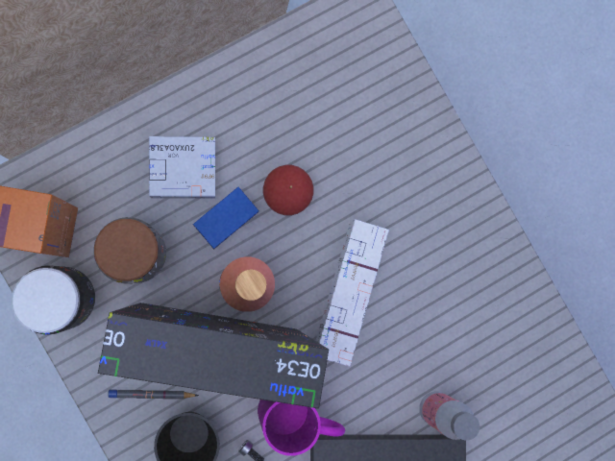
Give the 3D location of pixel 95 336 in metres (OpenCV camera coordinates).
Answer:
(-0.260, 0.130, 1.003)

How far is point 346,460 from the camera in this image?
1.00 m

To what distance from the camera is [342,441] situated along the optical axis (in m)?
1.00

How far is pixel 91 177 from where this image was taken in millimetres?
1014

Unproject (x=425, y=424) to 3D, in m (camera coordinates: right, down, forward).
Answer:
(0.150, 0.247, 1.042)

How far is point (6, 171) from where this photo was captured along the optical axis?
1003 mm

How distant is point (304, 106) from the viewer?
104.9 cm

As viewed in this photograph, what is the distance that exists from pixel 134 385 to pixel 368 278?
317 millimetres

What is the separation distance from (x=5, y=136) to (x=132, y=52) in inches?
11.01

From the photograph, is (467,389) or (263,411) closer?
(263,411)

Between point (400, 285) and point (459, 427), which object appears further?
point (400, 285)

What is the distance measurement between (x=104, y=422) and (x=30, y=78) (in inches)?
21.40

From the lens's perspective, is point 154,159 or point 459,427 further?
point 154,159

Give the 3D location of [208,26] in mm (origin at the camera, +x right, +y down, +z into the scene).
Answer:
(-178, -366, 1464)

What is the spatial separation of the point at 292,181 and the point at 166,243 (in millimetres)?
178

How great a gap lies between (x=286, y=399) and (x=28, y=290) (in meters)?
0.34

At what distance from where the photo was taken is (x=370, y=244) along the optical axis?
1.01m

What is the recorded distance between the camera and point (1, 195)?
2.763 ft

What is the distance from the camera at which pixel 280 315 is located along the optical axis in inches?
40.54

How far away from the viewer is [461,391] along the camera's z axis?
1050 millimetres

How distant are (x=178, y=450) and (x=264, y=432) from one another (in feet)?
0.49
